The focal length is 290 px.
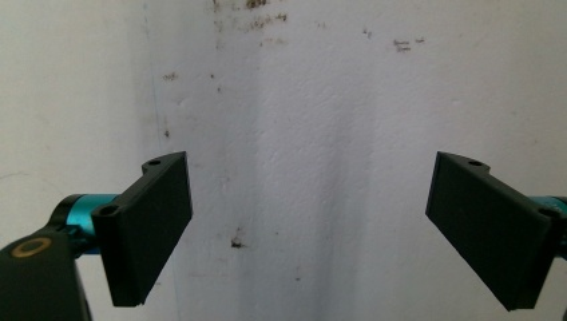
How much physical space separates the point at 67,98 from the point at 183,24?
0.08 metres

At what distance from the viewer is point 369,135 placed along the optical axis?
16.2 cm

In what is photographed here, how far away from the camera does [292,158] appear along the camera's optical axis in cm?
16.5

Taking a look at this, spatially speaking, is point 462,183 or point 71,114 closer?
point 462,183

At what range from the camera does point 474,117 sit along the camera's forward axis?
6.26 inches

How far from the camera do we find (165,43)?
15.8cm

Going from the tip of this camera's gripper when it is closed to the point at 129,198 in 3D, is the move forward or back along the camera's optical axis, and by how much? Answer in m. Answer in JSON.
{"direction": "back", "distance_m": 0.043}

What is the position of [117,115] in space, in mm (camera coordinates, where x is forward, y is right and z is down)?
(165, -95, -26)

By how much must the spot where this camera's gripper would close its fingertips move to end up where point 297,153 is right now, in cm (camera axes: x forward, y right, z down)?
(5.1, -0.2, -1.2)

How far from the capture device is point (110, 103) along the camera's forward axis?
0.16 m

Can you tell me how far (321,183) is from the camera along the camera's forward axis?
0.17 meters

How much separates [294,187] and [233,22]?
0.10 m

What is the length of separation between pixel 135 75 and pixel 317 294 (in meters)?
0.17

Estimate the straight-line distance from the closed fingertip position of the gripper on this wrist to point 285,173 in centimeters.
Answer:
5.4

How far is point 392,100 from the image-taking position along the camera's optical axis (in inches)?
6.26

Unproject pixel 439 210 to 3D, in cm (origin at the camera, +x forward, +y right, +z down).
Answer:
(10.2, 5.5, 1.8)

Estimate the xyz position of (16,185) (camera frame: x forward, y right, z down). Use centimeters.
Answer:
(17.3, -16.1, 1.5)

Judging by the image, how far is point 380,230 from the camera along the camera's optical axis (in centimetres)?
17.1

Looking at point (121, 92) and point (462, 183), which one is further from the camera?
point (121, 92)

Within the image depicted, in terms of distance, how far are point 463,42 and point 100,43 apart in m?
0.20

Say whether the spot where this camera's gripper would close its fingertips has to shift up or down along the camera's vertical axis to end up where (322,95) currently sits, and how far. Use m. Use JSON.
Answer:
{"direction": "up", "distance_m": 0.043}

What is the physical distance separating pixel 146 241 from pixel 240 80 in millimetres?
108

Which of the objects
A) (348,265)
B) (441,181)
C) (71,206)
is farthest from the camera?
(348,265)

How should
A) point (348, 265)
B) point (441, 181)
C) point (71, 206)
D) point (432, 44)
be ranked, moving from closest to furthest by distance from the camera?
point (71, 206) < point (441, 181) < point (432, 44) < point (348, 265)

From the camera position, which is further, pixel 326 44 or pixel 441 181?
pixel 326 44

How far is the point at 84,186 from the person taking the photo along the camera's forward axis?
17.2 cm

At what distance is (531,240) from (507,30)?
13.7 centimetres
